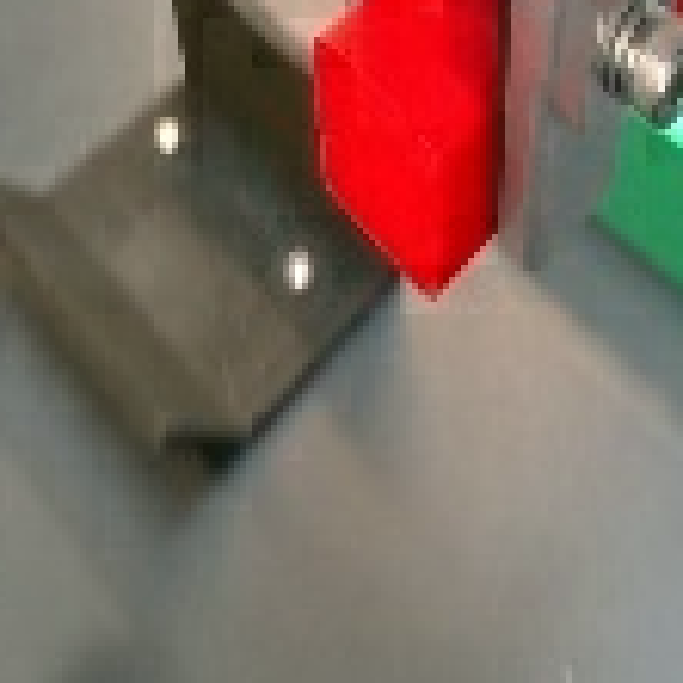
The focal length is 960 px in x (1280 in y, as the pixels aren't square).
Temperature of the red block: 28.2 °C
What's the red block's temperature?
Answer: 28.2 °C
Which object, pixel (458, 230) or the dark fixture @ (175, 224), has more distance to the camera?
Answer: The dark fixture @ (175, 224).
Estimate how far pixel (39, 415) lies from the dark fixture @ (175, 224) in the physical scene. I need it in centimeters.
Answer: 7.2 cm.
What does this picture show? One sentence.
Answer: A blurry close-up of a red block between a dark bracket-like piece and a grey upright part, with a bit of green at the right, over a grey surface.
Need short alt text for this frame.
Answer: Red block beside dark angled bracket
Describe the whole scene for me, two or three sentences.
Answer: A bright red block with a pointed lower end is near the top, next to a dark angled piece with two shiny round spots on it. At the right there's a grey upright part, a shiny ridged metal piece and part of a green object. The surface below is plain grey and the image is blurry.
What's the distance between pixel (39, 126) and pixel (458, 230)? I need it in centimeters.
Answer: 31.4 cm.
